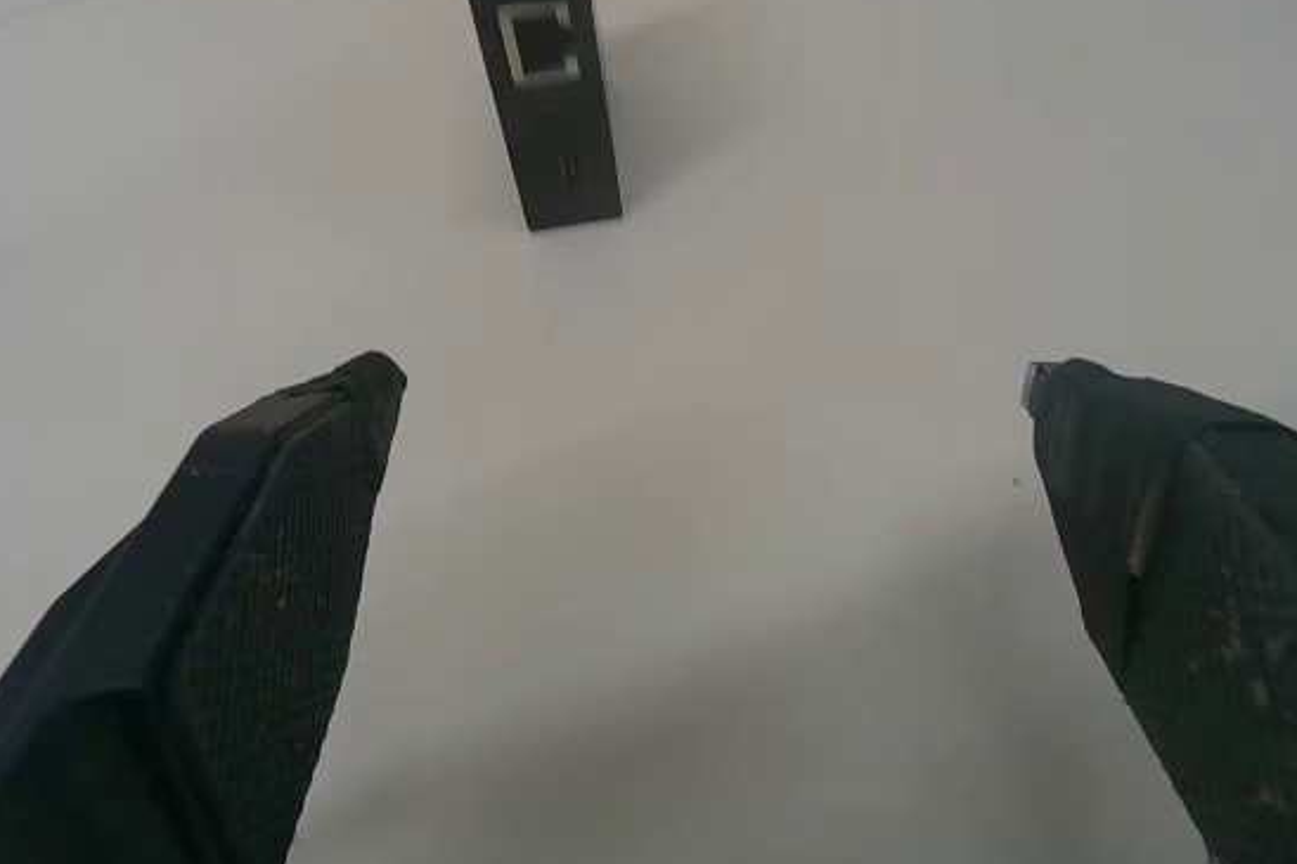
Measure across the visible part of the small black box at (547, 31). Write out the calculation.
True size: about 1.9 cm
Opposite edges: (481, 40), (596, 25)
Apparent size = sqrt((596 - 481)^2 + (40 - 25)^2) = 116 px
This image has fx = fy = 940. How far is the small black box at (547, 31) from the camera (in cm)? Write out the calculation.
Distance = focal length * true size / apparent size = 940 * 1.9 / 116 = 15.4 cm
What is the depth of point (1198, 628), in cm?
7.1
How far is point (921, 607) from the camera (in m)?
0.111
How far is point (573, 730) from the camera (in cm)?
10.1
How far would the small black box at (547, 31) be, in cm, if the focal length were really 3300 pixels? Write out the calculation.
Distance = focal length * true size / apparent size = 3300 * 1.9 / 116 = 54.1 cm
